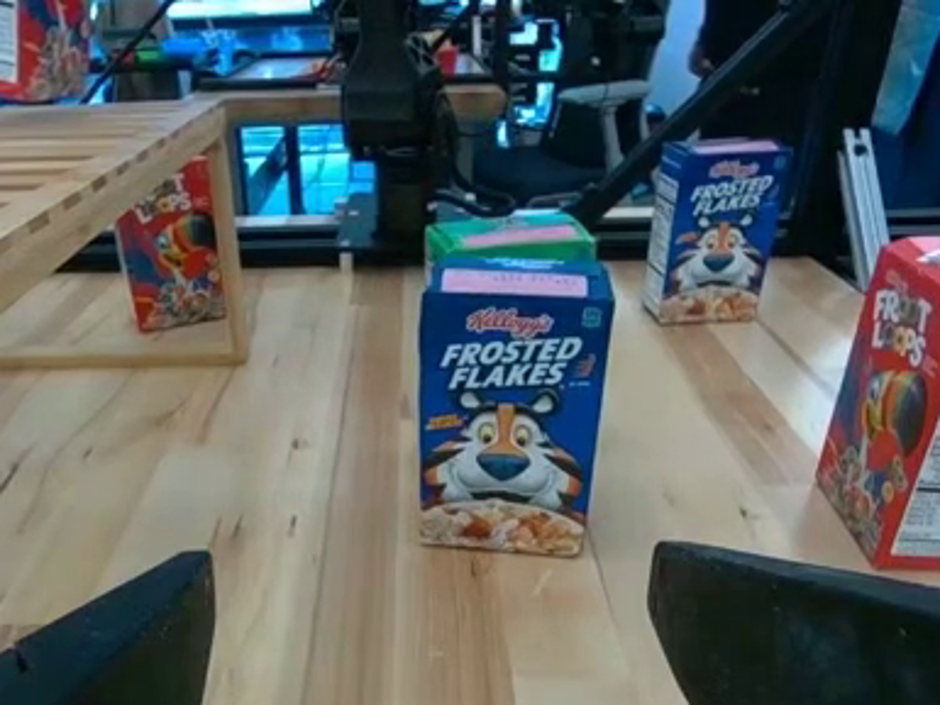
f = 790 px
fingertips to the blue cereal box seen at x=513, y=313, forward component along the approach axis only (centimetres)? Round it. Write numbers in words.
Twenty-two centimetres
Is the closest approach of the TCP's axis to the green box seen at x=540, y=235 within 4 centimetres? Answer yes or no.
No
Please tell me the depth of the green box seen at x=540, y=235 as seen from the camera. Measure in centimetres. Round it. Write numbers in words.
Thirty-six centimetres
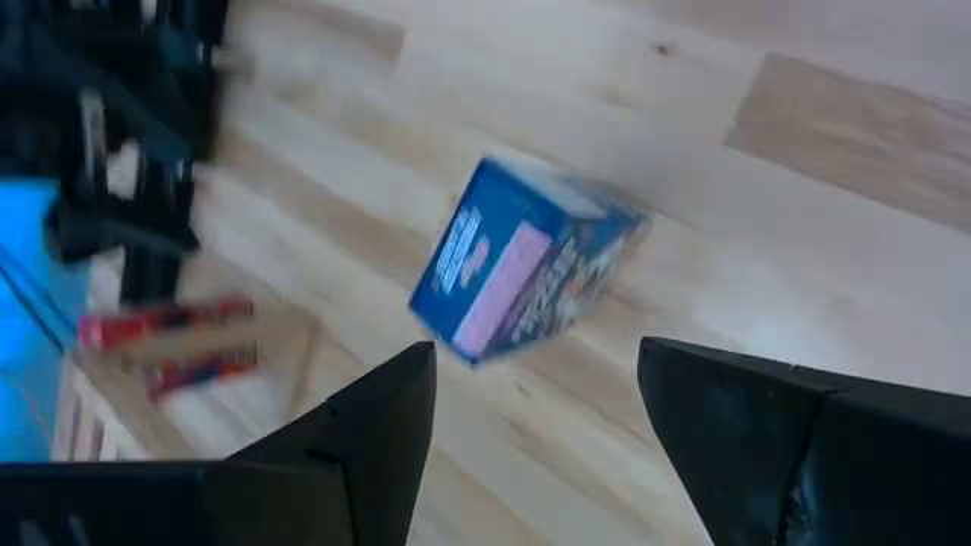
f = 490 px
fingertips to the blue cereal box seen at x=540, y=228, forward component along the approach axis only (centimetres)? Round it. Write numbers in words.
Eight centimetres
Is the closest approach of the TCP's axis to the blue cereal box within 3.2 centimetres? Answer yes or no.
Yes
